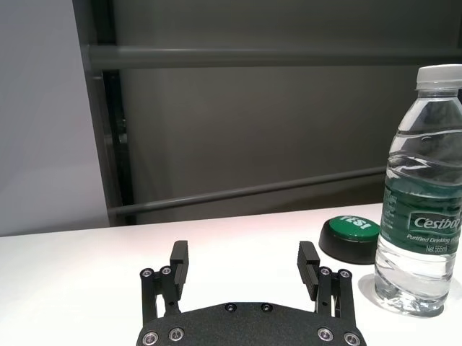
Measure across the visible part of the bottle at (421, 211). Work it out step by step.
Physical span ≈ 22.5 cm
Endpoints: (409, 313), (440, 66)
Span in the image = √((440 − 409)² + (313 − 66)²) = 249 px
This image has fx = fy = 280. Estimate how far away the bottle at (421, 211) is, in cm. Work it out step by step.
Depth = focal length × physical span ÷ span in the image = 280 × 22.5 ÷ 249 = 25.3 cm
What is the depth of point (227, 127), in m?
0.935
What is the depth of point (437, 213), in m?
0.237
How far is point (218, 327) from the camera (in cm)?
9.7
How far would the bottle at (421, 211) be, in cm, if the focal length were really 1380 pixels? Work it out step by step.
Depth = focal length × physical span ÷ span in the image = 1380 × 22.5 ÷ 249 = 124.7 cm
